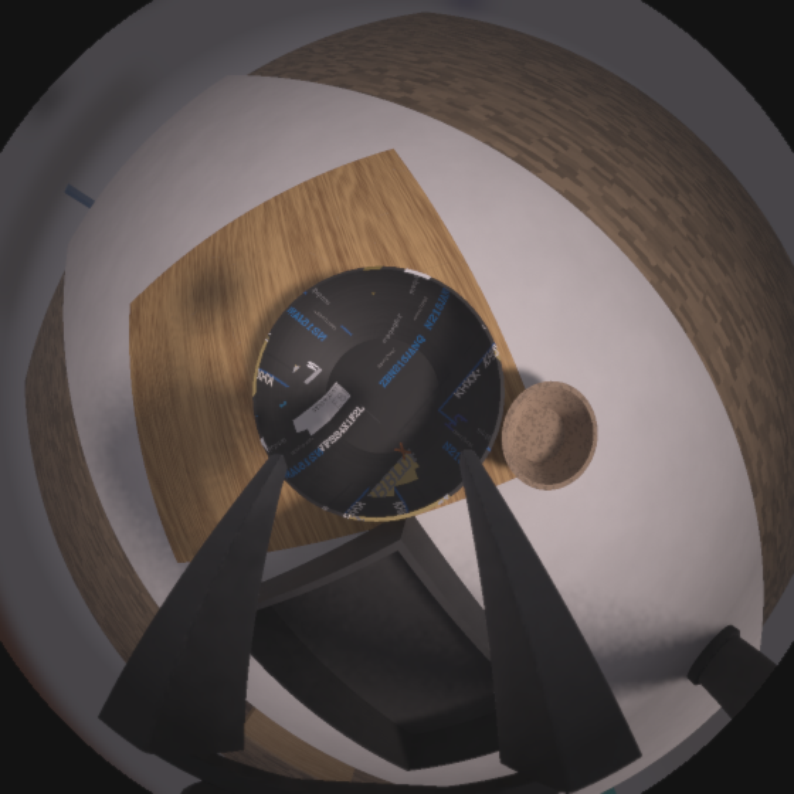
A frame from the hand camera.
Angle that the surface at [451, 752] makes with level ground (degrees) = 90
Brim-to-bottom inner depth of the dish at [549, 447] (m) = 0.02
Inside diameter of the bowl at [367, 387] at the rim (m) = 0.12
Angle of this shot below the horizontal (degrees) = 82
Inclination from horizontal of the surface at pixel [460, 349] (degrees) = 49
